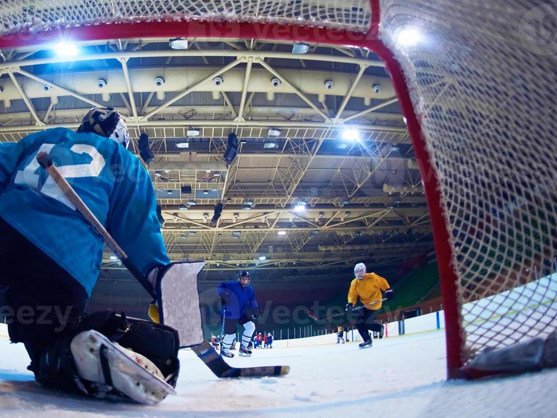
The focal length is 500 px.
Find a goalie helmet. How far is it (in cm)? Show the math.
Location: (106, 125)
Opposite edges: (84, 115), (128, 136)
Span in the image = √((128 − 84)² + (136 − 115)²) = 49 px
Physical span ≈ 19.9 cm
Depth = focal length × physical span ÷ span in the image = 500 × 19.9 ÷ 49 = 203.1 cm
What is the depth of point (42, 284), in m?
1.632
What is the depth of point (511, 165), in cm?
160.7
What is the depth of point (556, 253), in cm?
151.2
